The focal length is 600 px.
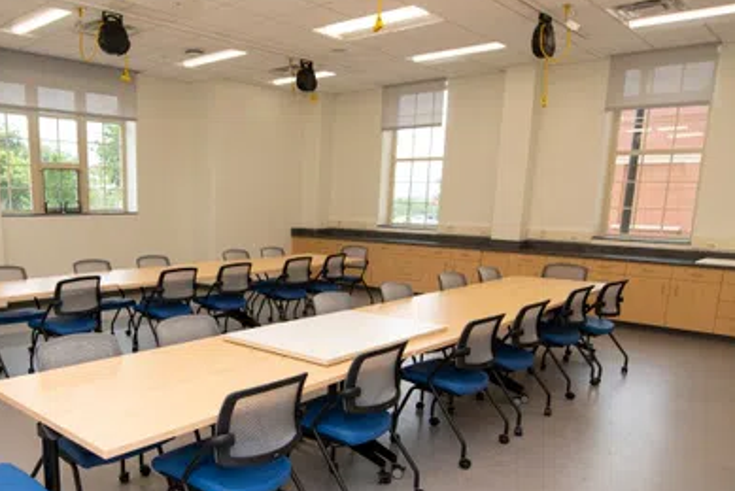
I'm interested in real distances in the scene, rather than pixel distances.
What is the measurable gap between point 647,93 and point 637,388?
14.5 feet

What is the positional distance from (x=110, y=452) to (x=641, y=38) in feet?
25.1

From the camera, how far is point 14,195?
25.0 ft

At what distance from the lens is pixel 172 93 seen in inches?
376

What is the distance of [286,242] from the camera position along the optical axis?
36.7ft

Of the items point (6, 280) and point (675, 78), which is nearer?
point (6, 280)

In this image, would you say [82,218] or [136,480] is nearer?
[136,480]

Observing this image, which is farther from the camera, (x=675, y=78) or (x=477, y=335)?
(x=675, y=78)

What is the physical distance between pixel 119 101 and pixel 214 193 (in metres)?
1.95

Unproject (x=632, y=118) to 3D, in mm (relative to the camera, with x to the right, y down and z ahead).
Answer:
(3297, -1556, 8914)

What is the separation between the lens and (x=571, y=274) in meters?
7.16

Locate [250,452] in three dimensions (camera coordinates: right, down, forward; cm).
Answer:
(-47, 82, 226)

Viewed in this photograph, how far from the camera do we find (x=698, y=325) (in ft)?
25.5

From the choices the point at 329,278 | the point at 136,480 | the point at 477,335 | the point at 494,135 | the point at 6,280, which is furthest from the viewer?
the point at 494,135

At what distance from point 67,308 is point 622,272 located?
6577mm

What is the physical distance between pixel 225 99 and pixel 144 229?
2441 mm

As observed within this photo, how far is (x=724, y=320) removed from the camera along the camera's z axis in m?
7.65

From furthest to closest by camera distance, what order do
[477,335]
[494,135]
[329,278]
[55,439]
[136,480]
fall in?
[494,135], [329,278], [477,335], [136,480], [55,439]

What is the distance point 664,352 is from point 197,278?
16.7ft

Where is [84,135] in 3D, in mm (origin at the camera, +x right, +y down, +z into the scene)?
(-4115, -1590, 8429)

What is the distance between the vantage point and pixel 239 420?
2.19 m

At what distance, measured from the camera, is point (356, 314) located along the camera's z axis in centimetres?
428

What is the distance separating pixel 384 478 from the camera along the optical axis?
340 cm
